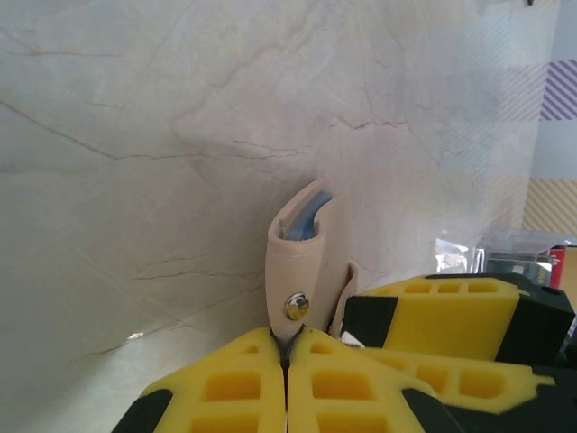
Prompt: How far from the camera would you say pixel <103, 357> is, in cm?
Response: 9.0 cm

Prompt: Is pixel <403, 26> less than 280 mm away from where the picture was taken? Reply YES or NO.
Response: YES

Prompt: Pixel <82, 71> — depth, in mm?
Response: 78 mm

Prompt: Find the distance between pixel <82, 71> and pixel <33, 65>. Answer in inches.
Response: 0.4 in

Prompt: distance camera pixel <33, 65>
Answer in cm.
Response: 7.1 cm

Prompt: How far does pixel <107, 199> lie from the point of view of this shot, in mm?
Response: 86 mm

